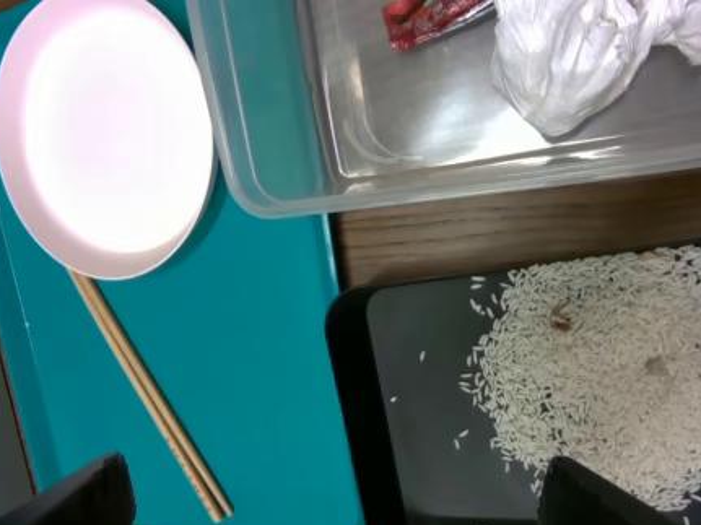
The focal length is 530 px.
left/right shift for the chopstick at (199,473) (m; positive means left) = 0.10
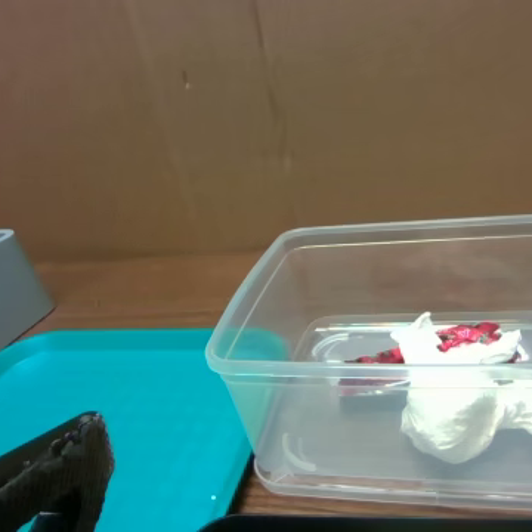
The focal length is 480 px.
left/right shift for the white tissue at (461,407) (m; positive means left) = -0.07
